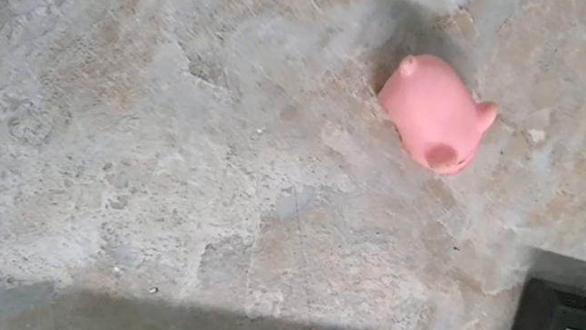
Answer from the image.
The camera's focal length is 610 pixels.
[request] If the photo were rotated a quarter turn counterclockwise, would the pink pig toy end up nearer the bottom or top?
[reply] Top
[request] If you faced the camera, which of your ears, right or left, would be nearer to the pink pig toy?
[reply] Left
